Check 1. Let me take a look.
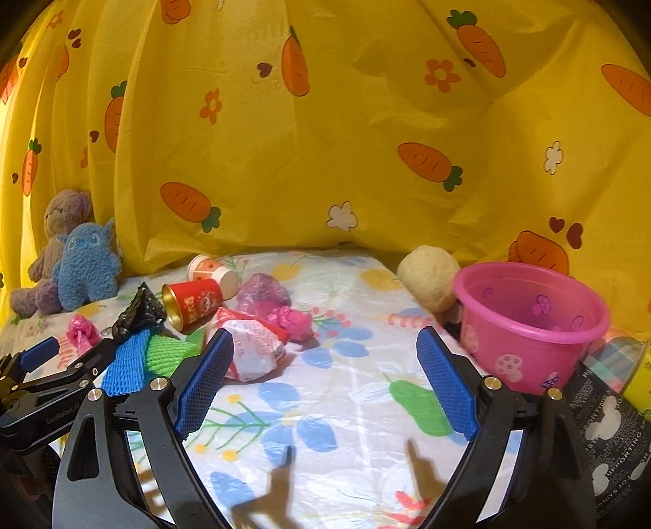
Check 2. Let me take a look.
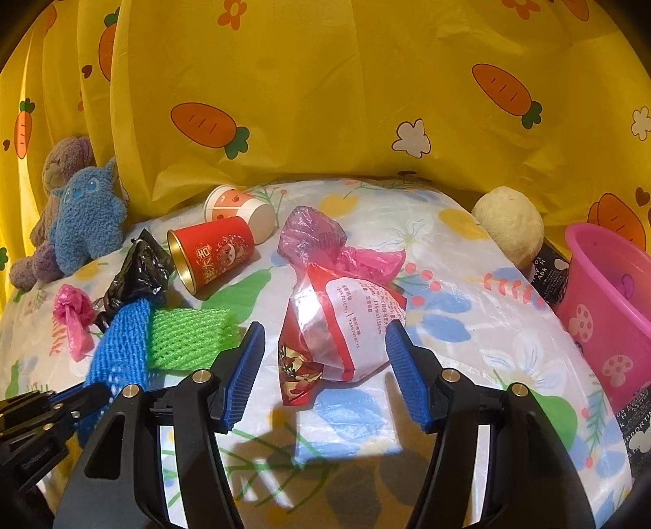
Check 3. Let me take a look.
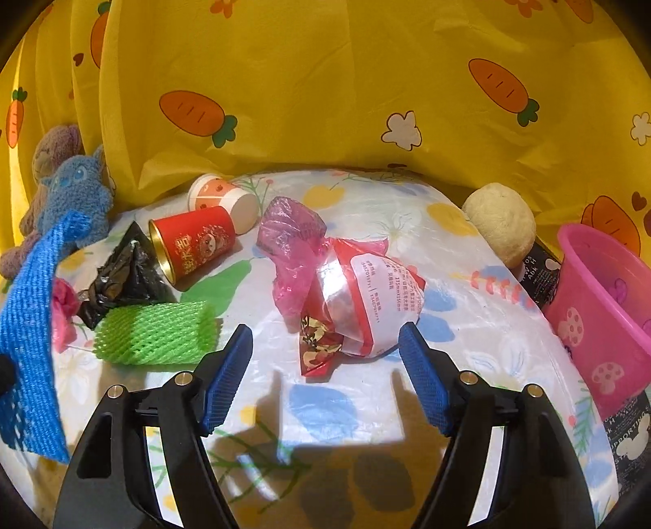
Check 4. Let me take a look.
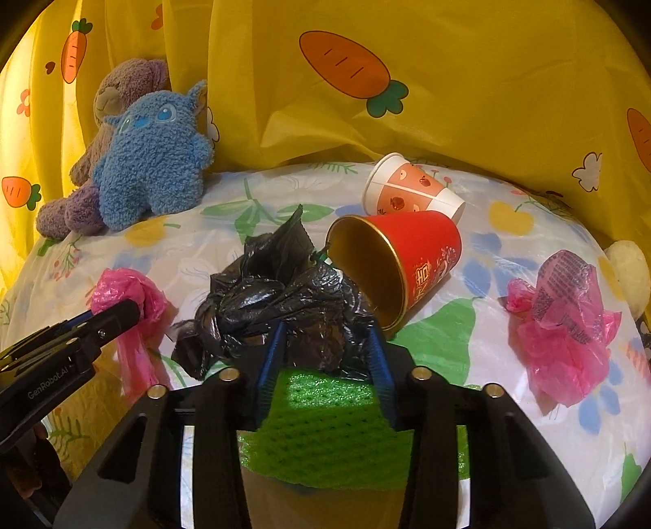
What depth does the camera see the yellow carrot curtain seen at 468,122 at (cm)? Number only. 23.3
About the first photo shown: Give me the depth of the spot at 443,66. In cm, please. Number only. 36.6
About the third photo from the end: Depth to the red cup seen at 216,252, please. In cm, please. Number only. 23.3
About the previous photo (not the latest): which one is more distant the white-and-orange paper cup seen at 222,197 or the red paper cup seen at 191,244 white-and-orange paper cup
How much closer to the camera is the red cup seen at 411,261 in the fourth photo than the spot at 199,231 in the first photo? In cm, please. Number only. 41.7
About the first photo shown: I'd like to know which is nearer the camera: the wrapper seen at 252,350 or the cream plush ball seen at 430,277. wrapper
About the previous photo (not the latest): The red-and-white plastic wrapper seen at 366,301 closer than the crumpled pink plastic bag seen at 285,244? yes
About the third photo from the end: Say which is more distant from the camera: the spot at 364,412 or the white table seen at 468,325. white table seen at 468,325
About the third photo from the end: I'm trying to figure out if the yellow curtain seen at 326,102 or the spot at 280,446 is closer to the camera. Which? spot at 280,446
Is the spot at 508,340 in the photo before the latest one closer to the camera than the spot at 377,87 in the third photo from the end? yes
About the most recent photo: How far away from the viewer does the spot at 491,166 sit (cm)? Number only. 26.4
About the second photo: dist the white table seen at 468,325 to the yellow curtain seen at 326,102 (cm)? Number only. 32.2
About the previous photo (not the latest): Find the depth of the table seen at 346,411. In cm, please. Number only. 13.8
